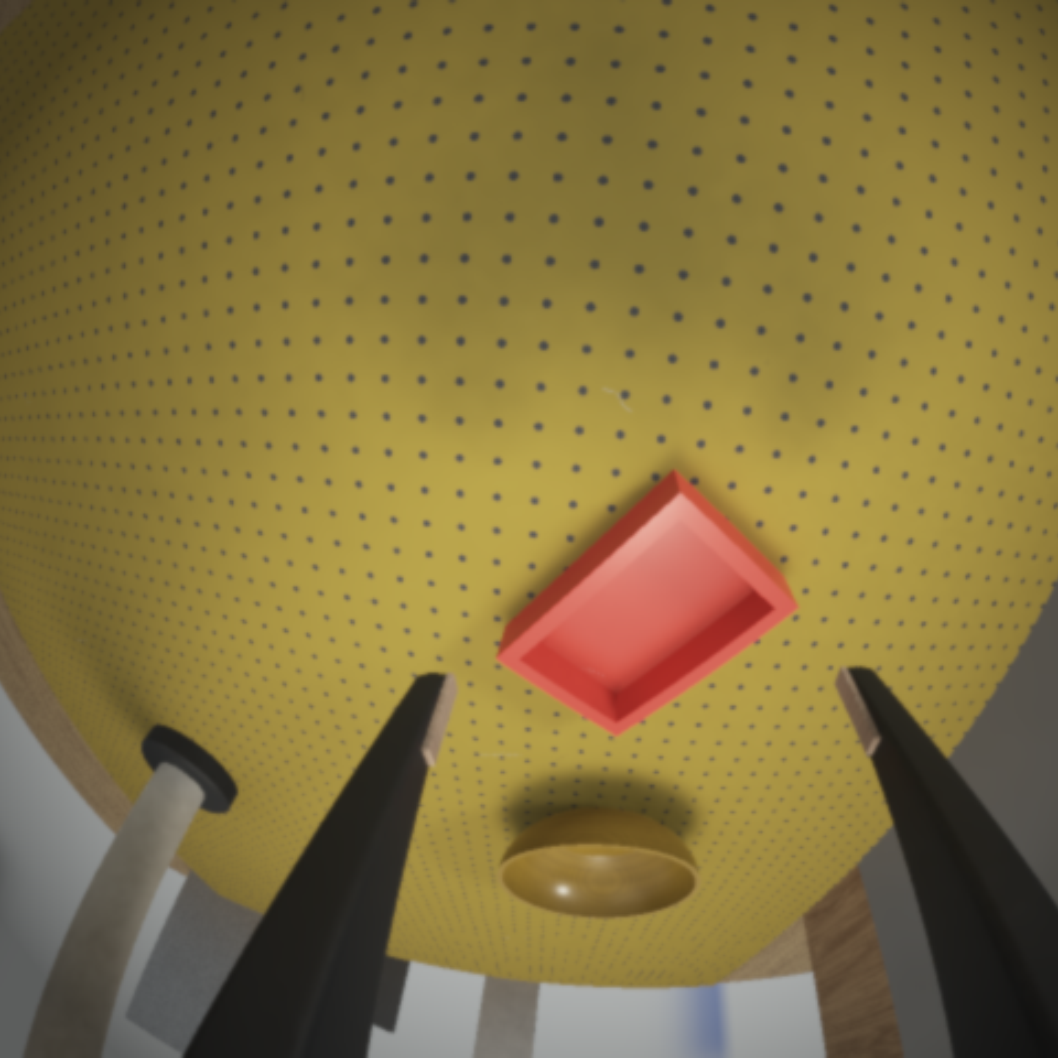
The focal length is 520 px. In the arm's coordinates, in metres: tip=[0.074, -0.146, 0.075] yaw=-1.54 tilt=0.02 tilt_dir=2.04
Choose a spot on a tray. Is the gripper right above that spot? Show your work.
Tray: at (646, 609)
Spot straight below the gripper: (641, 538)
Offset right in the picture ~ 0.005 m
Offset up in the picture ~ -0.040 m
Picture right, in the arm's axes = (cos(yaw), sin(yaw)) = (cos(-1.54), sin(-1.54)) = (0.031, -1.000)
Picture up, in the arm's axes = (-sin(yaw), cos(yaw)) = (1.000, 0.031)
Move = offset right * picture right + offset up * picture up = 0.005 * (0.031, -1.000) + (-0.040) * (1.000, 0.031) = (-0.040, -0.006) m
Target = tip + move = (0.074, -0.146) + (-0.040, -0.006) = (0.034, -0.152) m
Length of the move = sqrt((-0.040)**2 + (-0.006)**2) = 0.040 m
Lined up (within 0.02 m)? 0.040 >= 0.02, so no
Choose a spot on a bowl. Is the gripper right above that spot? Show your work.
Bowl: at (598, 869)
Spot straight below the gripper: (641, 538)
Offset right in the picture ~ -0.015 m
Offset up in the picture ~ -0.256 m
Picture right, in the arm's axes = (cos(yaw), sin(yaw)) = (cos(-1.54), sin(-1.54)) = (0.031, -1.000)
Picture up, in the arm's axes = (-sin(yaw), cos(yaw)) = (1.000, 0.031)
Move = offset right * picture right + offset up * picture up = -0.015 * (0.031, -1.000) + (-0.256) * (1.000, 0.031) = (-0.256, 0.007) m
Target = tip + move = (0.074, -0.146) + (-0.256, 0.007) = (-0.182, -0.139) m
Length of the move = sqrt((-0.256)**2 + 0.007**2) = 0.256 m
Lined up (within 0.02 m)? 0.256 >= 0.02, so no
